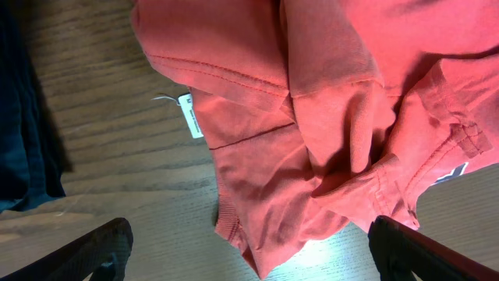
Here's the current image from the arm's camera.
**Question:** Say whether the arm needs to shift left or right to align with the black cloth garment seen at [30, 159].
**Answer:** left

**Question:** If I want the fingers aimed exactly at the small white tag, how do I shift them without going forward?
**Answer:** 4.5 cm left, 2.1 cm up

**Question:** how far ahead along the gripper direction is the small white tag
**Answer:** roughly 10.2 cm

**Question:** if the hand moves 3 cm straight ahead, does it still fall short of the black cloth garment
**Answer:** yes

